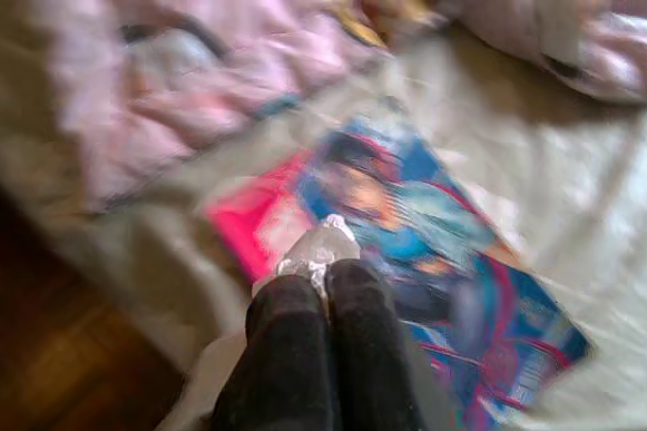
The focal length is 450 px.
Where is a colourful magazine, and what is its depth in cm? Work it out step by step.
Position in the image: (496, 339)
Edges: (296, 155), (505, 417)
Size in pixels = √((505 - 296)² + (417 - 155)²) = 335 px
Real size ≈ 21.3 cm
Depth = focal length · real size / size in pixels = 450 · 21.3 / 335 = 28.6 cm
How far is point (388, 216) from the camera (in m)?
0.295
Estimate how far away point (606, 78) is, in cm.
31.8
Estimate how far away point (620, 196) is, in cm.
33.2
